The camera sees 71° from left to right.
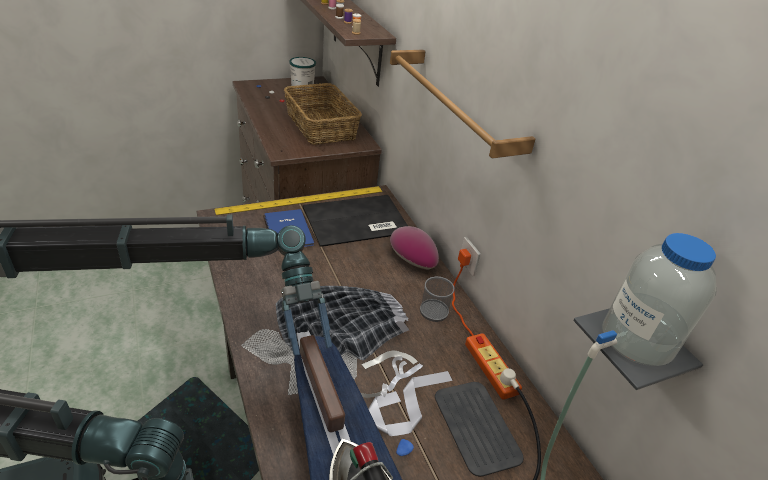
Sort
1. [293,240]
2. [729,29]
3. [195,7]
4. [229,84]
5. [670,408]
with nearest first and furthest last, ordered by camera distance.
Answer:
[729,29], [670,408], [293,240], [195,7], [229,84]

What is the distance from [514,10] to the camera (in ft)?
3.97

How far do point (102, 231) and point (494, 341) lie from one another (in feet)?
3.28

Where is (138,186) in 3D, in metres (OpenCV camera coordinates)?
(-1.163, -0.253, 2.555)

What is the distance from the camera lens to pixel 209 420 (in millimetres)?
2056

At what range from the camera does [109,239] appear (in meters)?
1.11

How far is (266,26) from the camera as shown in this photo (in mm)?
2341

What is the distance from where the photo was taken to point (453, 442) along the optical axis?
1216 mm

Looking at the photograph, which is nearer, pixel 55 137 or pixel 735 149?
pixel 735 149

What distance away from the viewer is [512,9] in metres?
1.22

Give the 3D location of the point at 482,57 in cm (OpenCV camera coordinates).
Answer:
(24.7, -45.8, 135.3)

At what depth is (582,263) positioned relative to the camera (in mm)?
1141

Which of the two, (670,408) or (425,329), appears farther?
(425,329)

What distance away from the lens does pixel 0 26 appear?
1.98 metres

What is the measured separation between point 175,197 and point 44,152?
578 millimetres

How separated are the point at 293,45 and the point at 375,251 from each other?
4.000 feet

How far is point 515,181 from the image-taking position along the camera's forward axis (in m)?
1.31

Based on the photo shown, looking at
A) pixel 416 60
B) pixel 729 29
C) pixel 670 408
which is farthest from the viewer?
pixel 416 60

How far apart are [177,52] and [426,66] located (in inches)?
47.71

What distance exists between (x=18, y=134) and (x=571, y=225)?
2.22 metres

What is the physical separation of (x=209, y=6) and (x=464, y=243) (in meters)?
1.50

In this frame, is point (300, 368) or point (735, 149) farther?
point (300, 368)

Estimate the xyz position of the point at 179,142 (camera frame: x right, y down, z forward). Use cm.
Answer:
(-94.9, -45.2, 250.3)
